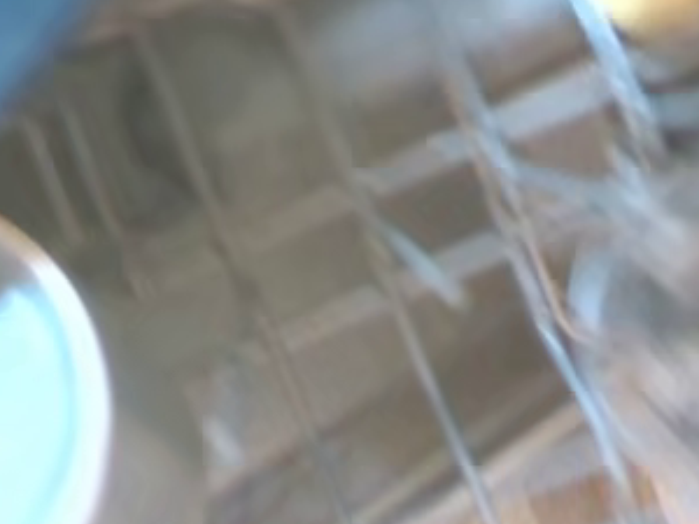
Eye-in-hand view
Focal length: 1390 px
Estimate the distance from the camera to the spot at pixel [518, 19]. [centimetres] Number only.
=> 35.3
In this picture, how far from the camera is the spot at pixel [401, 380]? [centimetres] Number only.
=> 35.6
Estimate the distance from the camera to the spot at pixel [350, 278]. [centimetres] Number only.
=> 35.0
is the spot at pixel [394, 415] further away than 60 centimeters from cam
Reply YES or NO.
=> NO
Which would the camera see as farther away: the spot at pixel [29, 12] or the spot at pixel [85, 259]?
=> spot at pixel [85, 259]
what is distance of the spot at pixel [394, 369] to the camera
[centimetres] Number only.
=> 35.6
